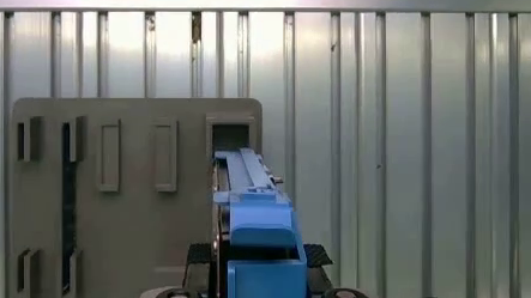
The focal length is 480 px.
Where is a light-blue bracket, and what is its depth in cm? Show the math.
Position in the image: (266, 281)
Edges: (230, 259), (303, 252)
Size in the image = √((303 - 230)² + (259 - 252)²) = 73 px
True size ≈ 1.9 cm
Distance from the camera = focal length × true size / size in the image = 480 × 1.9 / 73 = 12.5 cm
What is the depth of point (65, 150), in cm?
37.3
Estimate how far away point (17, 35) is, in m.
0.403
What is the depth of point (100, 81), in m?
0.407
